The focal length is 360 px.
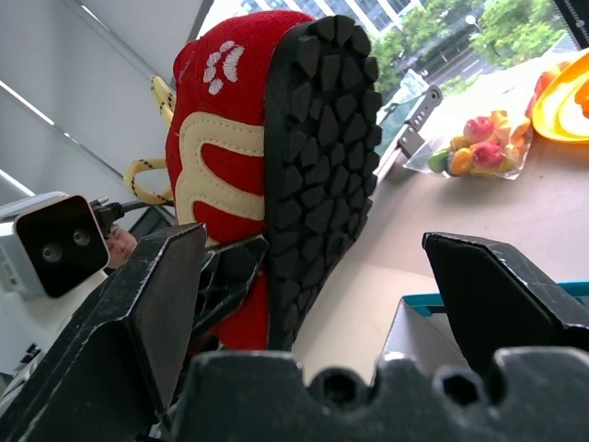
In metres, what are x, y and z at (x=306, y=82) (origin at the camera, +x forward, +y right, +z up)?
(0.127, 0.005, 0.050)

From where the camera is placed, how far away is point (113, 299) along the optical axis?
2.40 inches

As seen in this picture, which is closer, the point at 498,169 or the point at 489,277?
the point at 489,277

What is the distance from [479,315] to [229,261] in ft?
0.29

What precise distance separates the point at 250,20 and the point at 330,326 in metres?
0.44

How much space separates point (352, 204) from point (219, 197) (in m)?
0.06

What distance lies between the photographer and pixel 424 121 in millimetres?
562

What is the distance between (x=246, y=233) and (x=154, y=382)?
8.8 centimetres

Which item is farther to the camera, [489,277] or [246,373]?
[489,277]

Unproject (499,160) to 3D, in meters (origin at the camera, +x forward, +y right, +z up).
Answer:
(0.424, 0.242, 0.075)

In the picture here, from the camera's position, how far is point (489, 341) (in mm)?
74

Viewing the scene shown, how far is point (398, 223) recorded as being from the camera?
1.794 ft

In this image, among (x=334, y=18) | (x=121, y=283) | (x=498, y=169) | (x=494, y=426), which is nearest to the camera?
(x=494, y=426)

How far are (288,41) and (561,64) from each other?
48.8 centimetres

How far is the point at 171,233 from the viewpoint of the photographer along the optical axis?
84 mm

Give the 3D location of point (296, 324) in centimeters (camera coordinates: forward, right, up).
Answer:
(15.7, 0.2, -4.4)

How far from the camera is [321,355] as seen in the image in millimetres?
484

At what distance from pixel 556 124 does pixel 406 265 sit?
231mm

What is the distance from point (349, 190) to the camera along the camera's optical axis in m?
0.16

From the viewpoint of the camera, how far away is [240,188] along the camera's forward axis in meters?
0.14

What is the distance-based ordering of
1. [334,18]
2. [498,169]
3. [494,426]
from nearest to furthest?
[494,426] → [334,18] → [498,169]

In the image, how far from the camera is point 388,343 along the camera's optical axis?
0.26 meters

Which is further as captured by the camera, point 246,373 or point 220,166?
point 220,166
